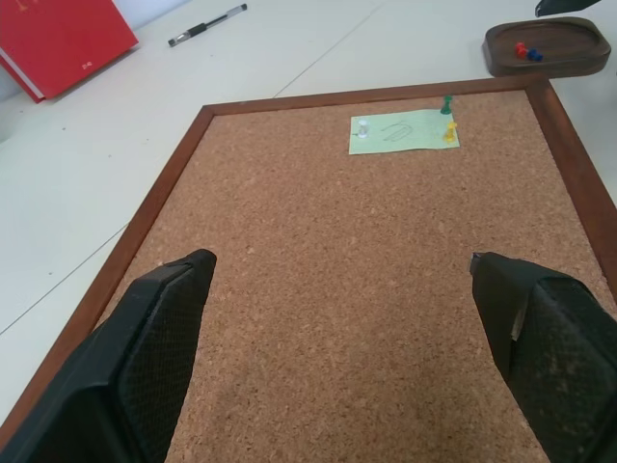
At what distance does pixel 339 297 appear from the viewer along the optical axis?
191mm

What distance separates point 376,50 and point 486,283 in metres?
0.370

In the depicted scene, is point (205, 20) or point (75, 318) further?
point (205, 20)

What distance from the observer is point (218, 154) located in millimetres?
301

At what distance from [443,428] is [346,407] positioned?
0.038 meters

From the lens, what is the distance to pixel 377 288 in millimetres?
190

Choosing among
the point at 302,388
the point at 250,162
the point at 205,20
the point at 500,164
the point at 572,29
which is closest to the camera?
the point at 302,388

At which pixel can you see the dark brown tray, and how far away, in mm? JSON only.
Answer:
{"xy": [549, 60], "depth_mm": 307}

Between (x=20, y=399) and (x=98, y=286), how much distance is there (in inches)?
2.65

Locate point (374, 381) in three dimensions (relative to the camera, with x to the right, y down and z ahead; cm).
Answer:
(2.8, 6.2, 16.0)

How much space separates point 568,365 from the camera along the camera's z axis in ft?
0.207

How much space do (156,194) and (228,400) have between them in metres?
0.170

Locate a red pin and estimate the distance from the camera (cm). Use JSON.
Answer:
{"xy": [520, 49], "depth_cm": 32.4}

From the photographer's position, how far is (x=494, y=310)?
8.7 cm

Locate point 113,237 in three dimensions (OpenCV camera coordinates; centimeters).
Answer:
(-14.1, 0.3, 27.3)

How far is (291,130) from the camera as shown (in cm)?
30.5

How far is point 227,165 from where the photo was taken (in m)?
0.288

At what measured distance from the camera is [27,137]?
1.392 feet

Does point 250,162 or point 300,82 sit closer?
point 250,162
